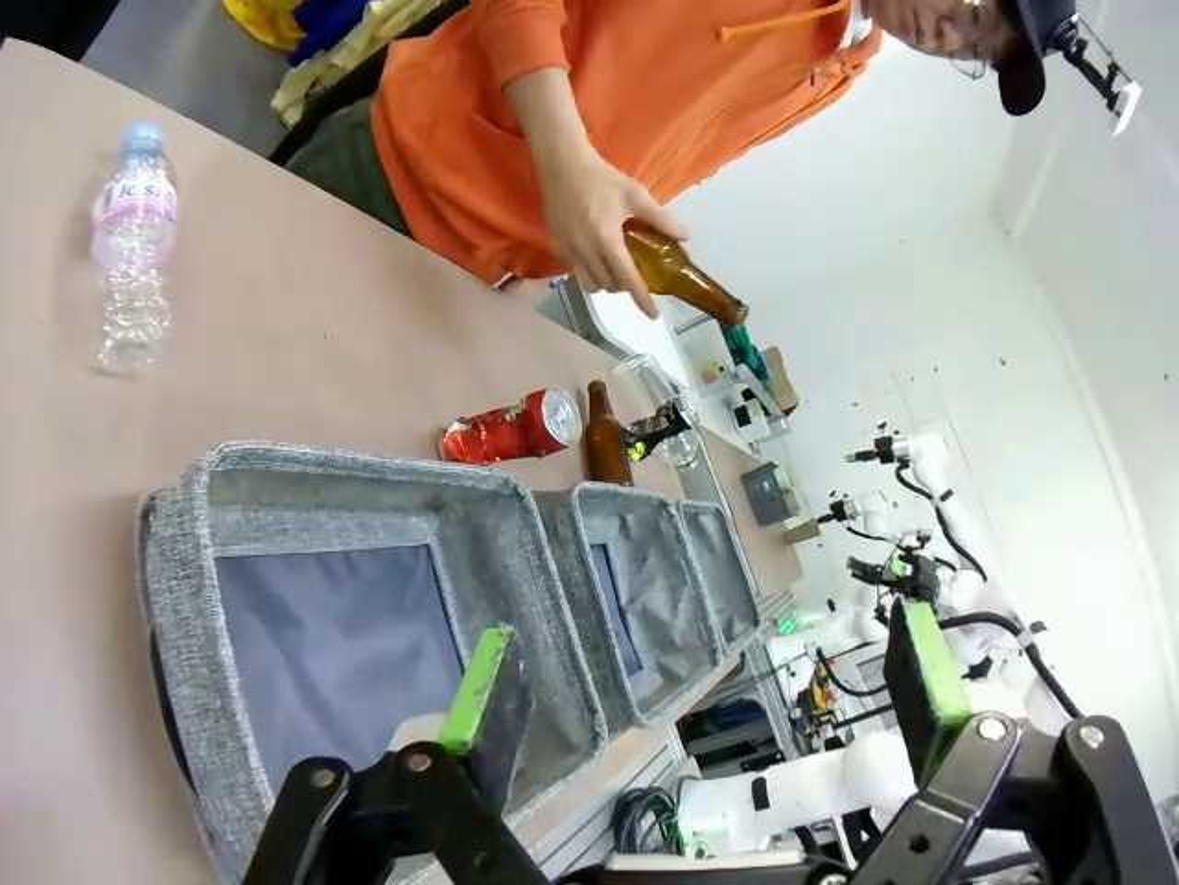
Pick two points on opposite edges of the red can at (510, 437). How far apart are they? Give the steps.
Physical size ≈ 4.4 cm
Edges: (501, 408), (517, 457)
Size in pixels = √((517 - 501)² + (457 - 408)²) = 52 px
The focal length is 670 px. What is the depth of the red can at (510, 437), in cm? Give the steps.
Depth = focal length × physical size / size in pixels = 670 × 4.4 / 52 = 56.7 cm
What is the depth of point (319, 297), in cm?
50.5
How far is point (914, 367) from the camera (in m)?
3.23
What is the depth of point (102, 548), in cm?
26.7
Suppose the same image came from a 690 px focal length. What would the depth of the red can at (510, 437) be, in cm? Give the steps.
Depth = focal length × physical size / size in pixels = 690 × 4.4 / 52 = 58.4 cm
